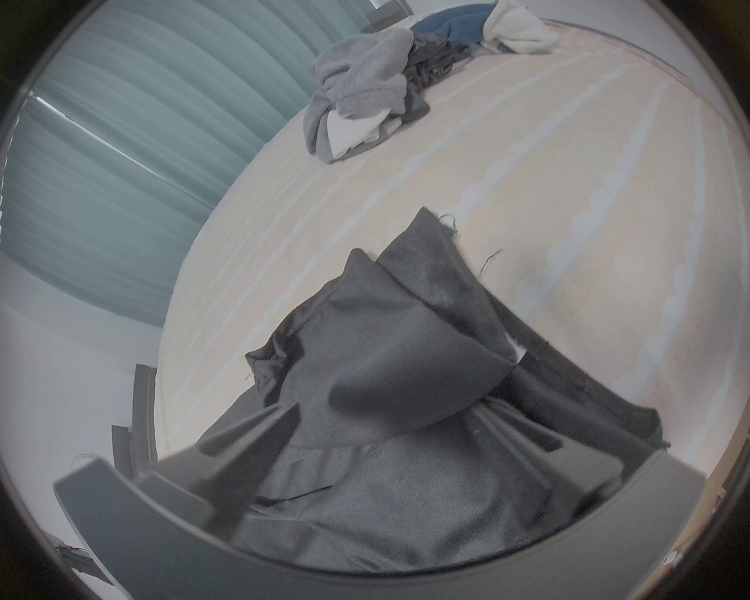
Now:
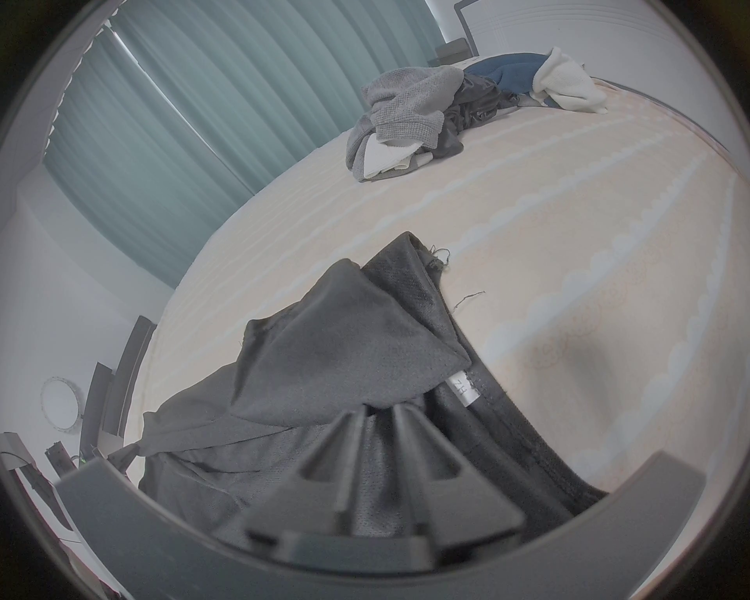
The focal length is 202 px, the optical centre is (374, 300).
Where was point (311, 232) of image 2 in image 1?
[292, 229]
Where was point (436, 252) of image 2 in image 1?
[441, 219]
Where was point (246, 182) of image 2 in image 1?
[202, 198]
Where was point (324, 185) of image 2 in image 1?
[289, 177]
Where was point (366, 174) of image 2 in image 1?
[334, 153]
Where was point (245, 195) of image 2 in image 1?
[205, 212]
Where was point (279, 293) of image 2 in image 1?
[279, 300]
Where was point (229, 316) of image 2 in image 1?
[232, 338]
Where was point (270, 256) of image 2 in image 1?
[255, 264]
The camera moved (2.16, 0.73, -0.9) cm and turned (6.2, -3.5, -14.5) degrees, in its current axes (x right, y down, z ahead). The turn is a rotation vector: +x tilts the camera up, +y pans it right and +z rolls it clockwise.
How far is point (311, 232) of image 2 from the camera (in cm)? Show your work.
In image 1: (292, 229)
Lens distortion: small
Corrected for the turn = (292, 229) rotated by (-6.2, 3.5, 14.5) degrees = (325, 238)
Disparity in x = 325 - 311 = 14 px
Pixels from centre = 325 - 374 = -49 px
Depth = (focal length * move right - pixels from centre * move ahead) / disparity = (202 * 2.16 - (-49) * (-0.9)) / 14 = (436.32 - 44.1) / 14 = 392.22 / 14 = 28.0 cm
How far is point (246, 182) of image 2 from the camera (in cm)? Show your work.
In image 1: (202, 198)
Lens distortion: too large to triangulate
Depth by eye ~ 121.3 cm
